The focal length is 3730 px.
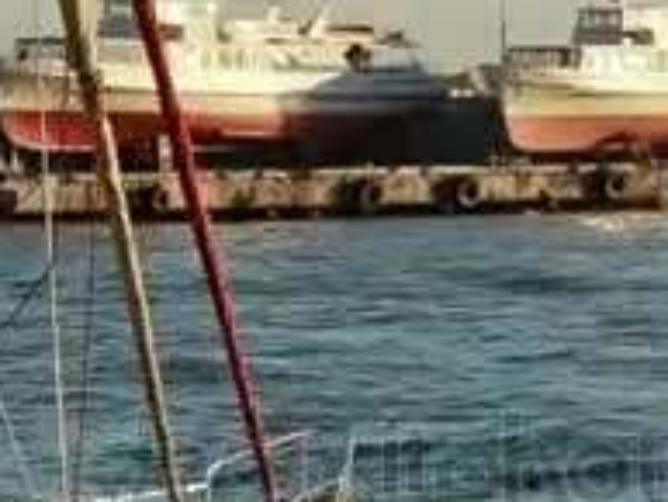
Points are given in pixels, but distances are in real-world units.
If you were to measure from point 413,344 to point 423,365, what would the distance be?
382 cm

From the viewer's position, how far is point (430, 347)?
178ft

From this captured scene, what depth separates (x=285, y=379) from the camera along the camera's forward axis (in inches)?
1930

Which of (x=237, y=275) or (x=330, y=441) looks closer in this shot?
(x=330, y=441)

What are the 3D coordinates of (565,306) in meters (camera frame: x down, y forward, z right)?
(0.94, 63.08, 3.93)

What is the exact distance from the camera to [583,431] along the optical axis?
4222cm

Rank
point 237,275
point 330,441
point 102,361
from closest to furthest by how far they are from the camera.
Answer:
point 330,441, point 102,361, point 237,275

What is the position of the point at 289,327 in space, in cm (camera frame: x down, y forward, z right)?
(118, 5800, -70)

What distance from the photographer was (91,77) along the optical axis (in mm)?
16940

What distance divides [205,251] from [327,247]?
6149 cm

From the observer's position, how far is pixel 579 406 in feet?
149

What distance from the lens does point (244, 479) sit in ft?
114

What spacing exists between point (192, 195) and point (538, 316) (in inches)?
1693

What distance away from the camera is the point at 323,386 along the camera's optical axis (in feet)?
157

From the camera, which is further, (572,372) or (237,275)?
(237,275)

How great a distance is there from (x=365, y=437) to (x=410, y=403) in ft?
15.5

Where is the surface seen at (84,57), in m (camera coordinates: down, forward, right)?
(-0.88, 16.88, -1.13)

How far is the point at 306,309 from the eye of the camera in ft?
203

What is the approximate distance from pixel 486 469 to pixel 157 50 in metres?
20.4

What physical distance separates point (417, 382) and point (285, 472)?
13341 mm

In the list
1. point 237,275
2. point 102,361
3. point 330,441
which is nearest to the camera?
point 330,441

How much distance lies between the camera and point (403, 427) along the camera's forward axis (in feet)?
139
